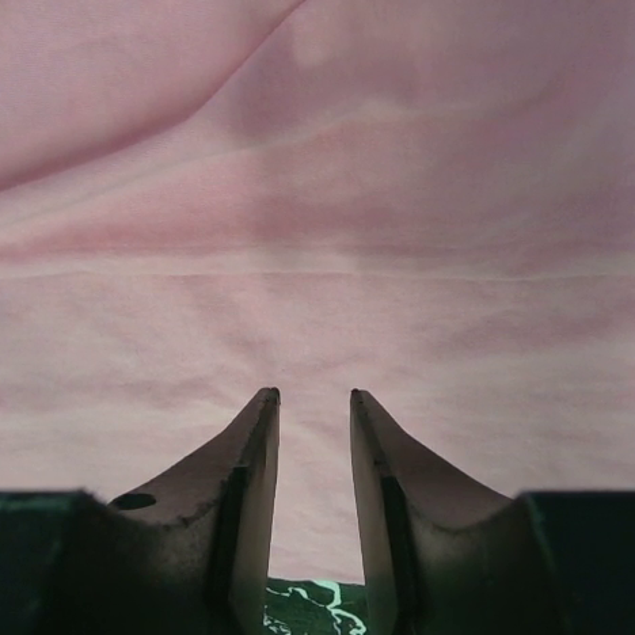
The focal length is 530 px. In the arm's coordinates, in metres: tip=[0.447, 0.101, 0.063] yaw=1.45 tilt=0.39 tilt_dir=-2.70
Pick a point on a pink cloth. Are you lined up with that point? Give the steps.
Pink cloth: at (160, 209)
Where the gripper would land: (343, 313)
Error right in the picture ≈ -0.064 m
Error up in the picture ≈ 0.037 m
Picture right, in the arm's axes = (cos(yaw), sin(yaw)) = (cos(1.45), sin(1.45)) = (0.121, 0.993)
Picture up, in the arm's axes = (-sin(yaw), cos(yaw)) = (-0.993, 0.121)
Move = error right × picture right + error up × picture up = -0.064 × (0.121, 0.993) + 0.037 × (-0.993, 0.121) = (-0.044, -0.059) m
Goal = tip + move = (0.447, 0.101) + (-0.044, -0.059) = (0.403, 0.042) m
Distance to move = √((-0.044)² + (-0.059)²) = 0.074 m
Lined up (within 0.02 m)? 0.074 ≥ 0.02, so no
